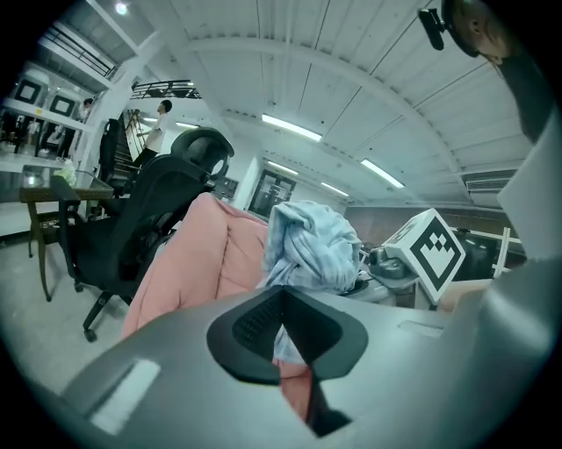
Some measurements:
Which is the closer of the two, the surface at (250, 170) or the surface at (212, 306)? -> the surface at (212, 306)
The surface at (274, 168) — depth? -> ~16.1 feet
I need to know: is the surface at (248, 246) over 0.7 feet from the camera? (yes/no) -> yes
